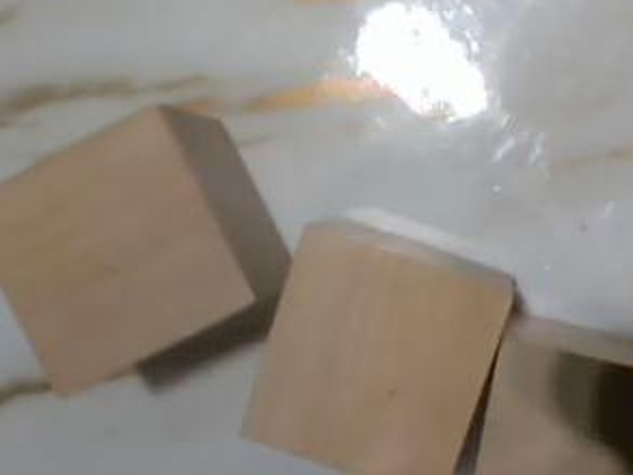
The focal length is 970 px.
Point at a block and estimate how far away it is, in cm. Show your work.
Pixel: (130, 238)
Opposite edges: (10, 301), (251, 181)
Apparent size = √((251 − 10)² + (301 − 181)²) = 269 px
Real size ≈ 6.4 cm
Distance from the camera = focal length × real size ÷ apparent size = 970 × 6.4 ÷ 269 = 23.1 cm
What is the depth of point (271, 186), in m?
0.259
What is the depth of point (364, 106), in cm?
25.5
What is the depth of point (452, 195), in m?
0.257
